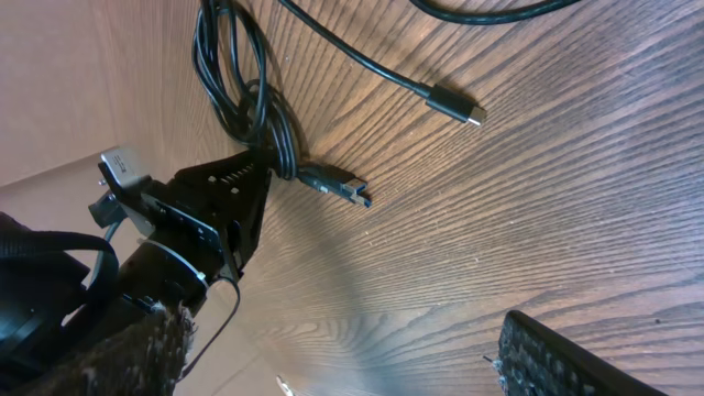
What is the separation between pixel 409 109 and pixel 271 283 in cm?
41.2

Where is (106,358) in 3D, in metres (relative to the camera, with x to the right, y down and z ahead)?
(-0.045, 0.030, 0.066)

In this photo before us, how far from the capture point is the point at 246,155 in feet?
1.000

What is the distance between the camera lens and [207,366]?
2.700 feet

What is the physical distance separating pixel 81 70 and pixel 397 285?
627 millimetres

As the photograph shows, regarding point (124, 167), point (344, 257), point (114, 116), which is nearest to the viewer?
point (124, 167)

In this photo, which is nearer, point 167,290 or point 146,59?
point 167,290

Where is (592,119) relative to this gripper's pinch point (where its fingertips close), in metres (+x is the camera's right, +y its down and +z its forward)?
(0.102, -0.067, 0.053)

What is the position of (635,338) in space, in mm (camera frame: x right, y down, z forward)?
(147, 73, 182)

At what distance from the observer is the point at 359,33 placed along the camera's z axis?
0.206 meters

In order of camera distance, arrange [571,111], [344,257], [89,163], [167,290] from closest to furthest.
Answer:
[571,111]
[167,290]
[344,257]
[89,163]

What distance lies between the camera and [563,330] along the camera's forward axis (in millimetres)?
211

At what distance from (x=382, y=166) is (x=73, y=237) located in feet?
0.649

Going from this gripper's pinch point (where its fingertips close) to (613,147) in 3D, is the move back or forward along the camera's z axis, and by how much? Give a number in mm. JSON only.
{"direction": "forward", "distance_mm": 53}

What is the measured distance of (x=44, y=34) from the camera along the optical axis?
1.619 ft

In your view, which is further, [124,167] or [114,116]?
[114,116]

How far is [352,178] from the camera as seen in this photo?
0.906 ft

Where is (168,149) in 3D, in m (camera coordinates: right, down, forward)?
(-0.287, -0.075, 0.568)

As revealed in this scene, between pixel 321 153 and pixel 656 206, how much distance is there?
8.27 inches

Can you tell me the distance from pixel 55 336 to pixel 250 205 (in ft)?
0.445

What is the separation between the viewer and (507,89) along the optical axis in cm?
16.5

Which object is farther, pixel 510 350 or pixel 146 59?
pixel 146 59

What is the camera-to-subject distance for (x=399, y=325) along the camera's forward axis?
34.2cm

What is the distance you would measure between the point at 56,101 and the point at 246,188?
559mm

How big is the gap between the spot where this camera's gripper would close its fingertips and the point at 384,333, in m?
0.302

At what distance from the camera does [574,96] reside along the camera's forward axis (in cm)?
14.8

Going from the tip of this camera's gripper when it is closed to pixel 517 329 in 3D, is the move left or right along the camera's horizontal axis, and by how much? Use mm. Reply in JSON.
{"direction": "right", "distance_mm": 41}
